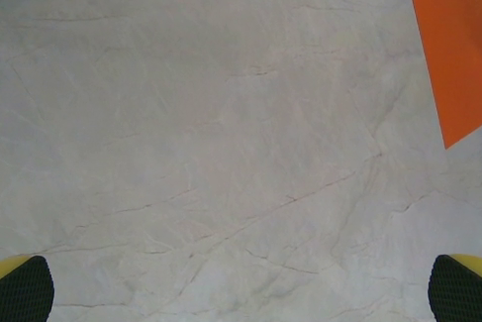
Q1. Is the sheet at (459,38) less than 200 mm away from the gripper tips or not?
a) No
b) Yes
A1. a) No

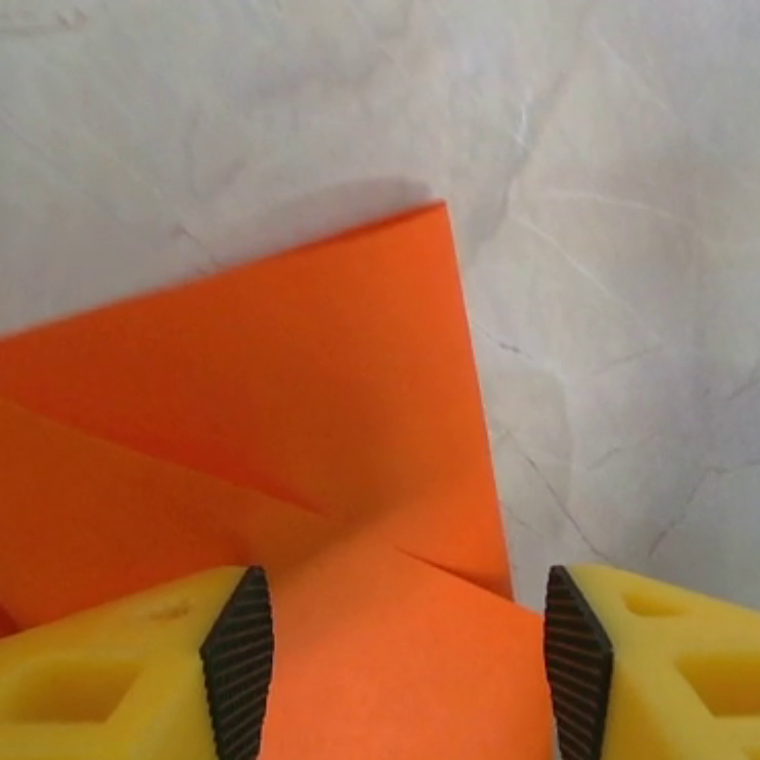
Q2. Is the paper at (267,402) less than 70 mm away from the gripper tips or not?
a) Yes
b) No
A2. a) Yes

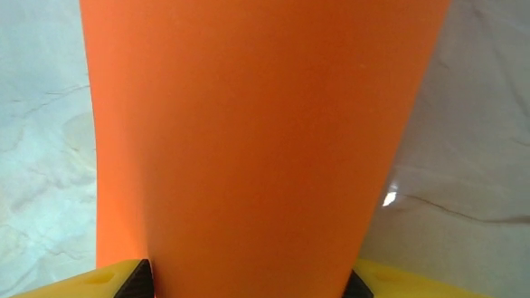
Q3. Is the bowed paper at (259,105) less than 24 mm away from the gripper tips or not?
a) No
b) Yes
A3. a) No

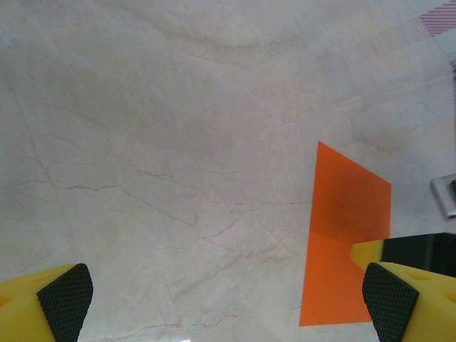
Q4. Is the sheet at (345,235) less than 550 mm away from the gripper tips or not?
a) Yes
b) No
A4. a) Yes

